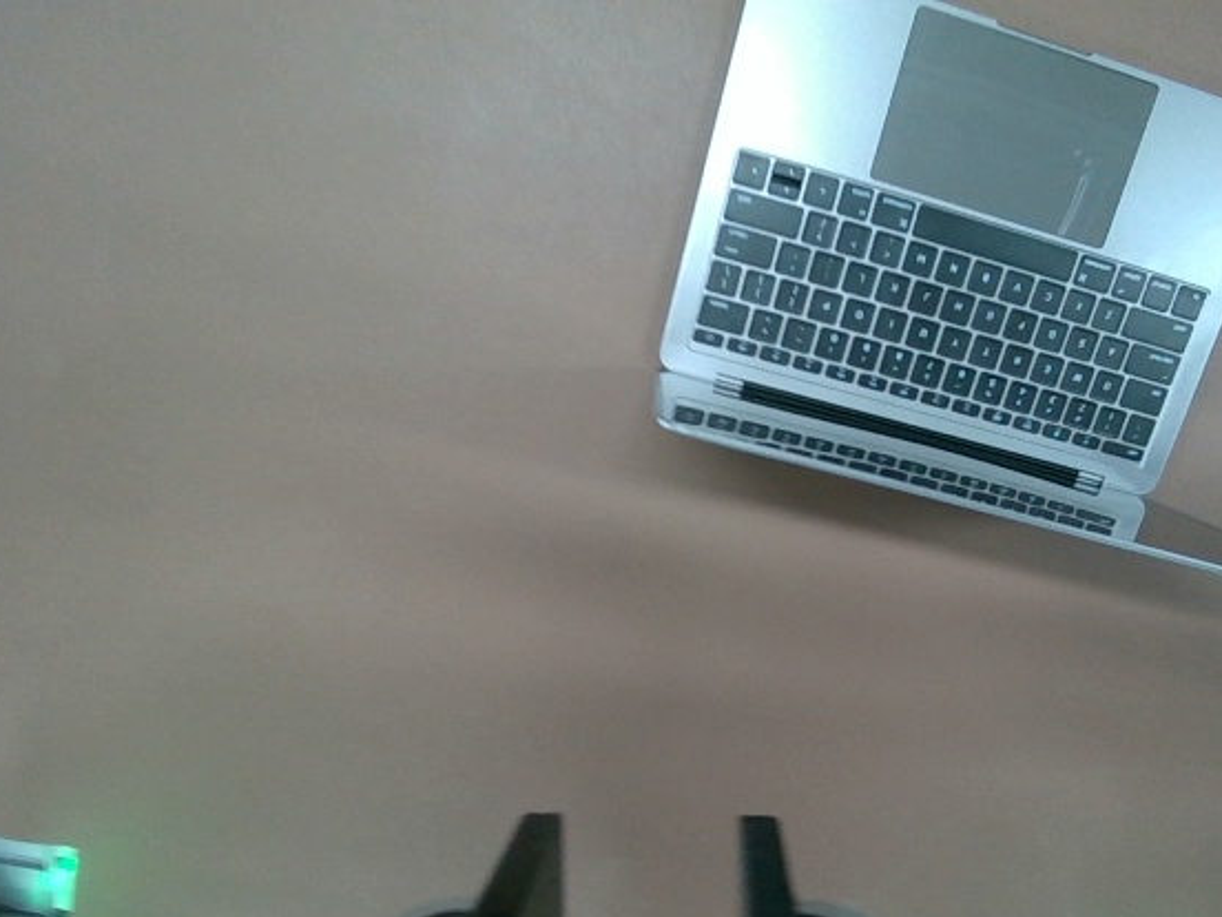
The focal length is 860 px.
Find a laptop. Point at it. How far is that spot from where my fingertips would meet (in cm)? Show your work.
Where the fingertips would meet: pixel (648, 865), depth ≈ 16.4 cm
Laptop: pixel (972, 238), depth ≈ 45.7 cm
Forward = object depth - fingertip depth = 45.7 - 16.4 = 29.3 cm
Right of the fingertips ≈ 15.5 cm
Down from the fingertips ≈ -22.4 cm
Total distance = sqrt(forward^2 + right^2 + down^2) = sqrt(29.3^2 + 15.5^2 + (-22.4)^2) = 40.0 cm
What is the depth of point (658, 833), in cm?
55.2
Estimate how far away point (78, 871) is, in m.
0.538
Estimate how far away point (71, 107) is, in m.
0.420
